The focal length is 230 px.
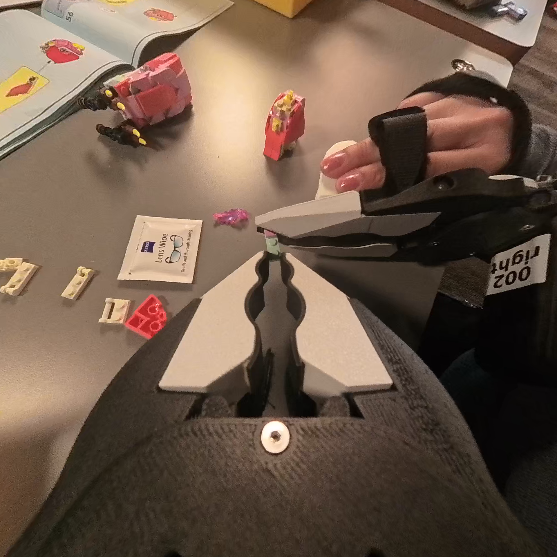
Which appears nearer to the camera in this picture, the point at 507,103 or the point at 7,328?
the point at 507,103

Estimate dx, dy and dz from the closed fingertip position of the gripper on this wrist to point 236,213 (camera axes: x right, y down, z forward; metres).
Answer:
(-0.034, -0.038, 0.037)

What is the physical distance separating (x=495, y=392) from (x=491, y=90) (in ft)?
0.68

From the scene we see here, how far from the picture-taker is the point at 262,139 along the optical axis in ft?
0.76

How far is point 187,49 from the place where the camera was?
0.27 meters

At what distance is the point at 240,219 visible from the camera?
19.3cm

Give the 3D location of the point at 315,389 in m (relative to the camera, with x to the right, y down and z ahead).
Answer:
(0.011, 0.034, 0.071)

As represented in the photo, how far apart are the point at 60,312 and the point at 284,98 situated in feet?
0.75

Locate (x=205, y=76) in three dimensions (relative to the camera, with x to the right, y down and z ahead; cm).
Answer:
(-8.0, -22.0, 25.5)

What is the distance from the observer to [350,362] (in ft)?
0.23

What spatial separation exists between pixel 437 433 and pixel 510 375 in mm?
103

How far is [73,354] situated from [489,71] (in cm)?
56.9

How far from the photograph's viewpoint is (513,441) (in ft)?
0.49

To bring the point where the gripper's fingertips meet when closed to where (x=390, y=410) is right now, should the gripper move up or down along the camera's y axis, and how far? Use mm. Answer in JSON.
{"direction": "down", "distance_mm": 48}

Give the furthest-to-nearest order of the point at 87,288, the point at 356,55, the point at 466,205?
the point at 356,55, the point at 87,288, the point at 466,205

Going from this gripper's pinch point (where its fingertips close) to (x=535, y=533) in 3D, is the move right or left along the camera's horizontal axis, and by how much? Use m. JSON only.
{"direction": "right", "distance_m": 0.128}

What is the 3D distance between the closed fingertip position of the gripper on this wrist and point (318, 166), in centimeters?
12.5

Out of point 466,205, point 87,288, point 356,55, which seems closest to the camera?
point 466,205

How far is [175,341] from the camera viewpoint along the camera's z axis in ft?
0.25

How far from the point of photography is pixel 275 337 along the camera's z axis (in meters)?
0.16

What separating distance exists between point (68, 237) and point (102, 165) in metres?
0.07

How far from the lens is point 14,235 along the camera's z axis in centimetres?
16.8

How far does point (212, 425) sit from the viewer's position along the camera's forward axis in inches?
2.05

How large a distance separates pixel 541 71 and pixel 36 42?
116.12 inches

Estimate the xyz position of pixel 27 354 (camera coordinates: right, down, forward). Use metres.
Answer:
(-0.152, 0.046, 0.142)

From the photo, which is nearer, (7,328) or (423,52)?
(7,328)

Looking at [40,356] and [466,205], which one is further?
[40,356]
